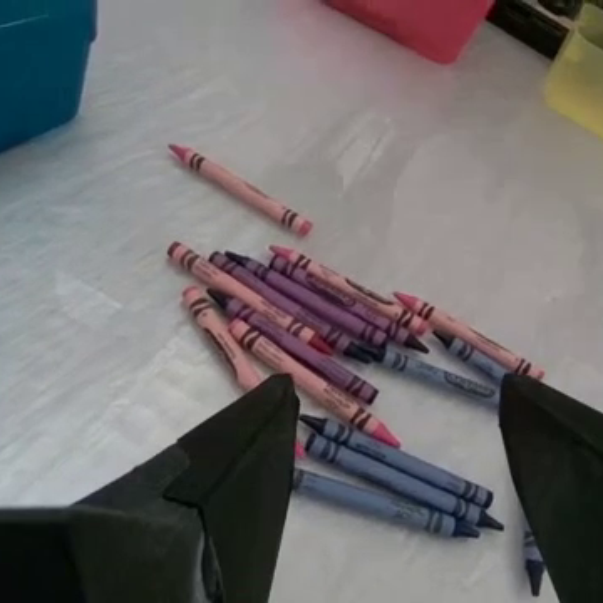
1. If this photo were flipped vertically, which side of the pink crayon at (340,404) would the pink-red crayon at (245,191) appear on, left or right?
Left.
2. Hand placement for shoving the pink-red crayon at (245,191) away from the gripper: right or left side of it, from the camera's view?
Right.
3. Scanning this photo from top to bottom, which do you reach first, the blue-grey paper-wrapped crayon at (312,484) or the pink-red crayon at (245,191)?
The pink-red crayon.
